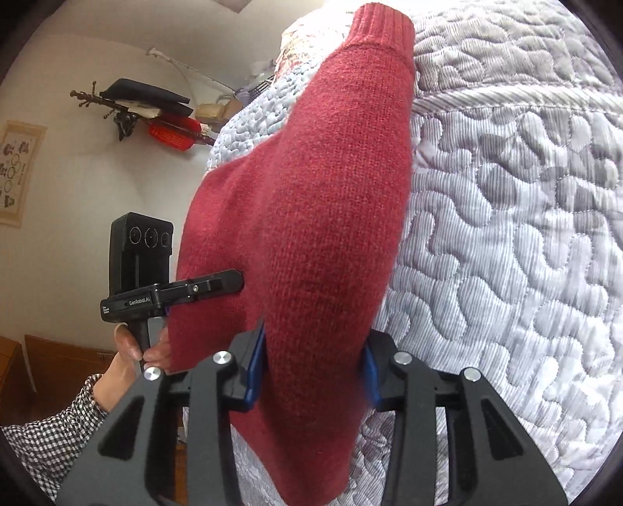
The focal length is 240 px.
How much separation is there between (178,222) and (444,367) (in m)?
2.32

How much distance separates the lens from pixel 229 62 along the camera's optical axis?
1.51m

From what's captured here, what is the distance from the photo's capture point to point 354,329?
0.08m

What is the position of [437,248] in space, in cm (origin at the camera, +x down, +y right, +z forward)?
(-0.4, 7.5, 13.0)

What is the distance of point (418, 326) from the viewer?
0.433 ft

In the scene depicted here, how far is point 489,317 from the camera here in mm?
100

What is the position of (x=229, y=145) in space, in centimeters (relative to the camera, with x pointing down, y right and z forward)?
(-20.0, -15.2, 38.3)

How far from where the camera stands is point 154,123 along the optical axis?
5.150ft

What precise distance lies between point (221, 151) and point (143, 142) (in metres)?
2.08

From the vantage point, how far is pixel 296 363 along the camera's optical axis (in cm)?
8.2

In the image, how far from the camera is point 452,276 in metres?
0.12

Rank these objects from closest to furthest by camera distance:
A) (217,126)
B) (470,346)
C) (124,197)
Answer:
(470,346), (124,197), (217,126)

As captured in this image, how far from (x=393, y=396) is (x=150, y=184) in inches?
93.71

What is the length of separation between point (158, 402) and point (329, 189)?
0.277ft

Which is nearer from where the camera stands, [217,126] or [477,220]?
[477,220]

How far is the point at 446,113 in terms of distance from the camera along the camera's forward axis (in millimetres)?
118

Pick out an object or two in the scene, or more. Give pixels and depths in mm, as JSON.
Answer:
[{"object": "wall shelf", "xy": [155, 113], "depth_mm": 1397}, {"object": "bedspread", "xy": [506, 234], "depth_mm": 98}, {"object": "sweater", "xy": [311, 195], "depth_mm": 79}]

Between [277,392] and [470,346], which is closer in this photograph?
[277,392]
